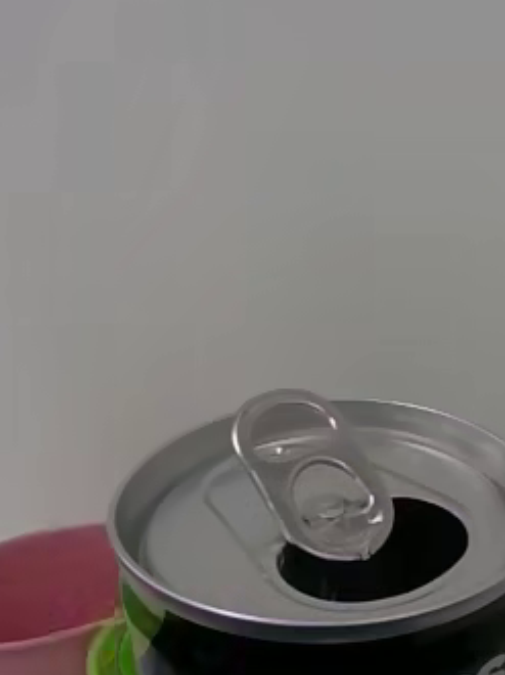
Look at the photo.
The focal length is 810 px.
**The surface at (503,88) — depth?**
34.9 cm

**I'd like the distance from the camera to the surface at (473,191).**
36.4 cm

**Say the depth of the surface at (450,305).**
37.9 cm

**How long would a straight line from the surface at (111,129) to the surface at (54,48) be?**
6.1 cm

**Which one's nearer, the surface at (54,48) or the surface at (434,299)?**
the surface at (434,299)

**What distance is there between the surface at (450,305) and the surface at (434,299)?**
0.9 cm

